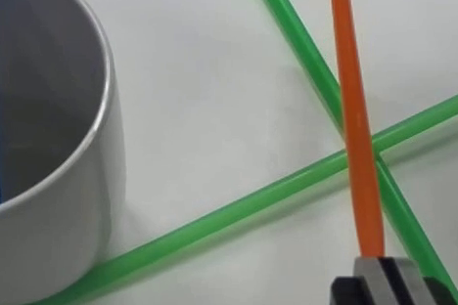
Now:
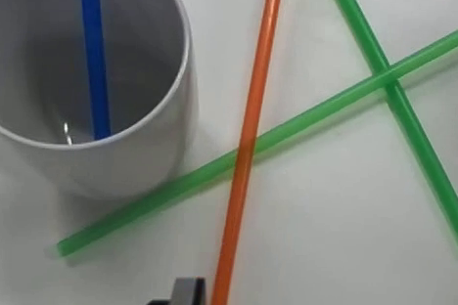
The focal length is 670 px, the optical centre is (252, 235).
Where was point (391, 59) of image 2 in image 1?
[371, 129]
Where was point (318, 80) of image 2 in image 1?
[279, 153]
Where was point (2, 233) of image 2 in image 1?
out of view
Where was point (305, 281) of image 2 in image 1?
out of view
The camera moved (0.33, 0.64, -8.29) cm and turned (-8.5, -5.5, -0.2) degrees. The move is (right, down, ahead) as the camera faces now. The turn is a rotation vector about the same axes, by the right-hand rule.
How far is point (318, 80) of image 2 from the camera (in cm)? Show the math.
In image 1: (279, 153)
Lens distortion: small
With the camera's turn undone = (279, 153) rotated by (8.5, 5.5, 0.2) degrees = (346, 48)
Parallax in y = 48 − 80 = -32 px
Pixels from centre = 48 − 235 = -187 px
Depth = (focal length × move down − pixels from centre × move ahead) ÷ parallax = (670 × 0.64 − (-187) × (-8.29)) ÷ (-32) = (428.8 − 1550.23) ÷ (-32) = -1121.43 ÷ (-32) = 35.0 cm
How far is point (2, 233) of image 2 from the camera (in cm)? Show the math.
In image 1: out of view, so can't triangulate
Depth by eye ≈ 34.1 cm
